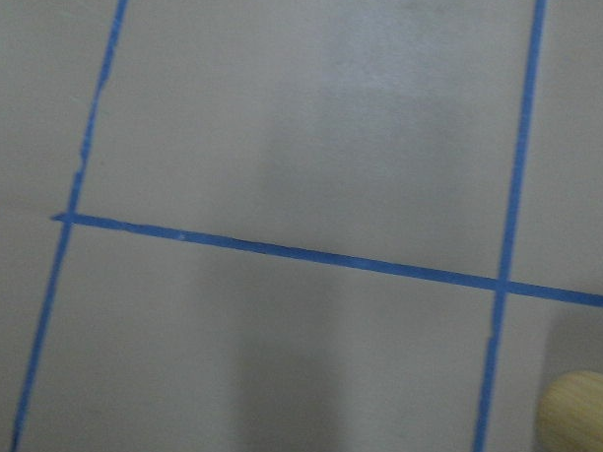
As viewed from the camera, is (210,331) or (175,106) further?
(175,106)

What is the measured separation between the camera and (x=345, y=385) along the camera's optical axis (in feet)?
1.288

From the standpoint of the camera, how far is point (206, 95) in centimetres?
43.6

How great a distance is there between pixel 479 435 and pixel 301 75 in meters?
0.353

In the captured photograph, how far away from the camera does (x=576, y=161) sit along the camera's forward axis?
39.3cm

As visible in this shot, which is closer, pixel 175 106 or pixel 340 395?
pixel 340 395

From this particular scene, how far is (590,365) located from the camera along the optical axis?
37.4 centimetres

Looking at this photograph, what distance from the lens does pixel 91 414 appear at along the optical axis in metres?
0.412

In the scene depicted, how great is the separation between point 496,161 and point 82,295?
395mm

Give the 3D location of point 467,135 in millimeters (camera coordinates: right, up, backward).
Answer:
(149, 81, -405)

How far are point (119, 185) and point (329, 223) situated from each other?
203mm

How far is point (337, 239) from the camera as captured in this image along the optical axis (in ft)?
1.336

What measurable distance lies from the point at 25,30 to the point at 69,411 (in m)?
0.378

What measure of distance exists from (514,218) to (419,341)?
0.135 m

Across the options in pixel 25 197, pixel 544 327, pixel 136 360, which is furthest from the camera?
pixel 25 197

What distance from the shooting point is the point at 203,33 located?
444 mm

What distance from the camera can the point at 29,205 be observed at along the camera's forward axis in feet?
1.453

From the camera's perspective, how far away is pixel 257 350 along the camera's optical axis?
40.3 cm

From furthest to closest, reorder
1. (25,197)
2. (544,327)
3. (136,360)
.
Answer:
(25,197), (136,360), (544,327)

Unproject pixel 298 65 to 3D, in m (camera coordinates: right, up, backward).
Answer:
(-0.003, 0.152, -0.430)

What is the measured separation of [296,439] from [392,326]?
12.7 centimetres

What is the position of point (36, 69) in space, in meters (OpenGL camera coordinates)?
(-0.266, 0.158, -0.458)

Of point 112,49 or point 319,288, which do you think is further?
point 112,49
